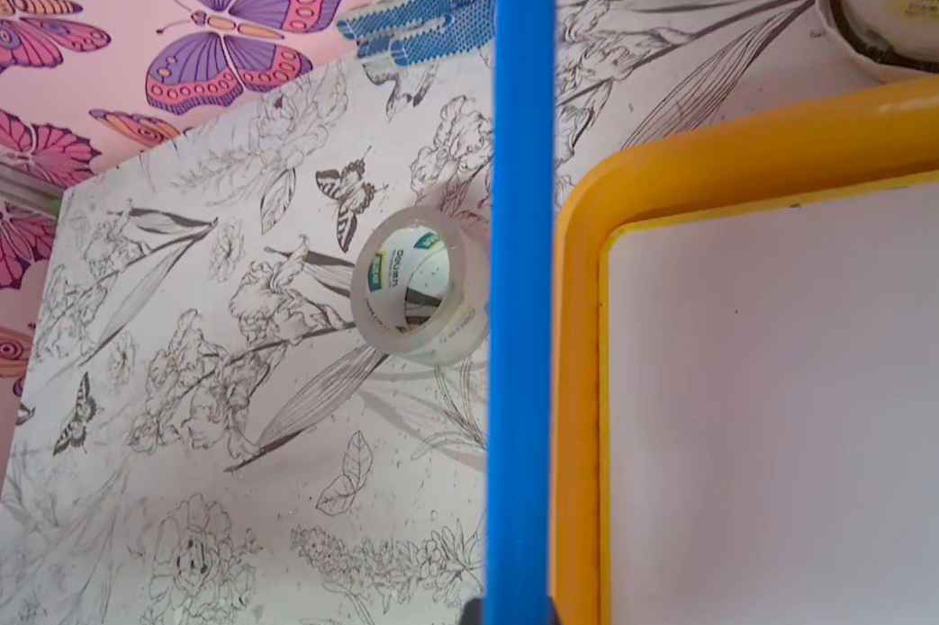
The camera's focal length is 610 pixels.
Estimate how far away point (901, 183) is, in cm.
30.7
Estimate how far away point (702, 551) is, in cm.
31.9
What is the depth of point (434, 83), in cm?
54.0
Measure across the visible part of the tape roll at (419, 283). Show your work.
Real span: about 10.4 cm
Edge pixels: (417, 361), (424, 207)
Apparent span = sqrt((424 - 417)^2 + (361 - 207)^2) = 154 px
